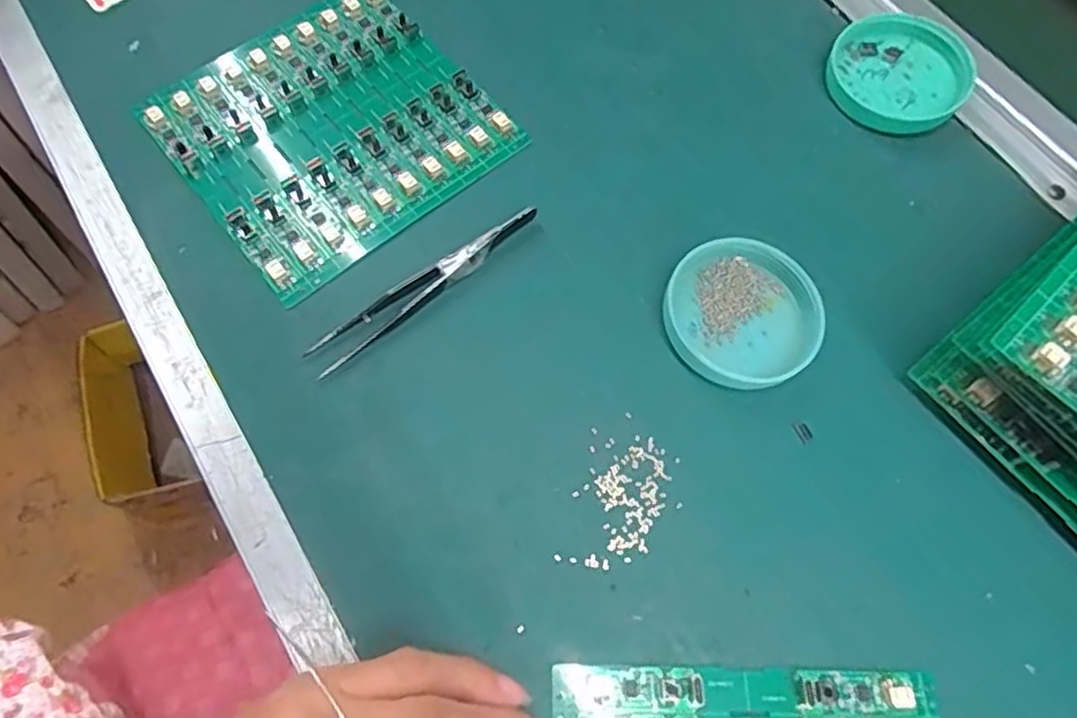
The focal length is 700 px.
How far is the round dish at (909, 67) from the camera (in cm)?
35.6
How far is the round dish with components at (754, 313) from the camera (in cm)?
29.8
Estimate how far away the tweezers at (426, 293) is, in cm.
30.0
